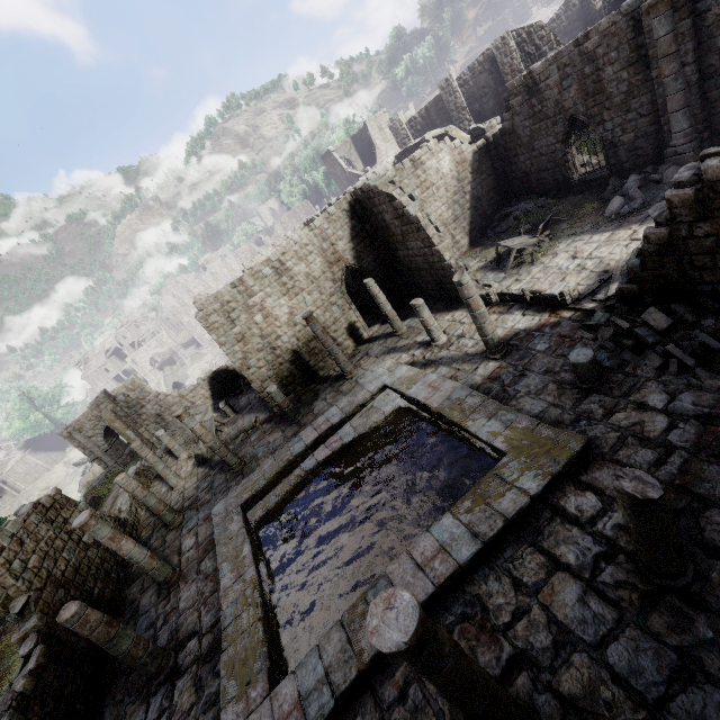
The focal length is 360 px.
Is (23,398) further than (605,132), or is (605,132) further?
(23,398)

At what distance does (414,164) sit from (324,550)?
19.9 m

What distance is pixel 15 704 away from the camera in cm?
887

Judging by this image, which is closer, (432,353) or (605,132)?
(432,353)

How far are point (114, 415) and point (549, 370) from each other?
26516 millimetres

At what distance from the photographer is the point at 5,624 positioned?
867 inches

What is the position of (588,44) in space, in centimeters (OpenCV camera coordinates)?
(962, -1326, 1513)

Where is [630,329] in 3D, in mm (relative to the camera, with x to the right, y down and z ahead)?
(7369, -843, 9805)

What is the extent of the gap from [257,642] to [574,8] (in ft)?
147

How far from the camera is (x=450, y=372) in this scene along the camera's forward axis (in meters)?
13.6

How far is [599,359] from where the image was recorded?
10094 mm

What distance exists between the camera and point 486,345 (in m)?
12.5

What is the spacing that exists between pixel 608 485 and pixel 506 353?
5.84 meters

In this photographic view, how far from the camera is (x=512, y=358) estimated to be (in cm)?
1216

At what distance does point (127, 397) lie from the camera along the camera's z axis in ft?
83.6

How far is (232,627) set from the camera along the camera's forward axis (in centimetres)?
962

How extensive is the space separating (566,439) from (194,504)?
15907 millimetres

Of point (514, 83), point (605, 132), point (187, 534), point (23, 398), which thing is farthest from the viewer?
point (23, 398)

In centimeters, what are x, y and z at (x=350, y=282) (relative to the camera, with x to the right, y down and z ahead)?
(-77, -622, 2905)

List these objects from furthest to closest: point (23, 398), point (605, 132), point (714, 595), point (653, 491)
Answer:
point (23, 398), point (605, 132), point (714, 595), point (653, 491)

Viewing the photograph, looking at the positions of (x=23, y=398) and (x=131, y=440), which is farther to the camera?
(x=23, y=398)

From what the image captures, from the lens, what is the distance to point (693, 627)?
5.25 m

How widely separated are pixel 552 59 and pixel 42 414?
8050cm
